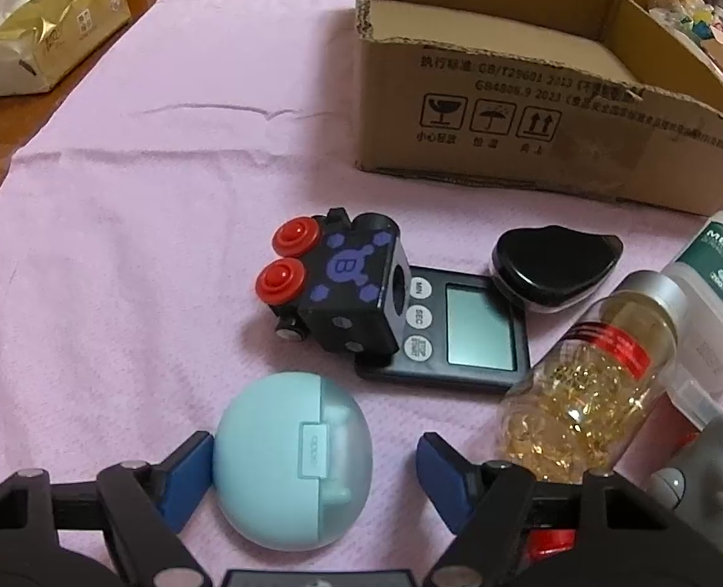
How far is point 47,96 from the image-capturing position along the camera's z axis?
281 millimetres

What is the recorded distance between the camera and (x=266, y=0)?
0.374m

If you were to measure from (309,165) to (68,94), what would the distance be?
210mm

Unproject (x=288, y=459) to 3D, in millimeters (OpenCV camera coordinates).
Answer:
(-20, 47, 127)

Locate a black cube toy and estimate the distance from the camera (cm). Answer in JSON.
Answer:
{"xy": [337, 284], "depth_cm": 15.4}

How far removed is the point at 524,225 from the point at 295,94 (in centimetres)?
15.8

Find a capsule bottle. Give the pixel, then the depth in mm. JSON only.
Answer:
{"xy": [591, 373], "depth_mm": 138}

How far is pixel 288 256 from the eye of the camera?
0.572ft

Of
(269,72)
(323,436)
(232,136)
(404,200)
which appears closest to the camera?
(323,436)

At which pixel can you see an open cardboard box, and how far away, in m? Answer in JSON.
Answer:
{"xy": [546, 113], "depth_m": 0.201}

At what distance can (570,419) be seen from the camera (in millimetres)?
137

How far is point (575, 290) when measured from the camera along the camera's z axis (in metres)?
0.182

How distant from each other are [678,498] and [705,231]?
0.140 metres

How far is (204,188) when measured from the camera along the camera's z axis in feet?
0.729

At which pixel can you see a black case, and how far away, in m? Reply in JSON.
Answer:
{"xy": [553, 265], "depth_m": 0.188}

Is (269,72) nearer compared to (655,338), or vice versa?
(655,338)

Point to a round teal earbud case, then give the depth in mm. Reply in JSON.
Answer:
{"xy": [292, 462], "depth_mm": 126}

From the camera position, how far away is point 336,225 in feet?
0.575

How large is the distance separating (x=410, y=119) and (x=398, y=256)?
82 mm

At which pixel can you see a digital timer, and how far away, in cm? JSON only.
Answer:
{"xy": [470, 329], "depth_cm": 18.2}

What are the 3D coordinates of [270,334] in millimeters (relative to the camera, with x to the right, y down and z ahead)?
(-35, 16, 179)

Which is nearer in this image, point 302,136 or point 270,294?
point 270,294

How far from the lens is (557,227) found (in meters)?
0.207
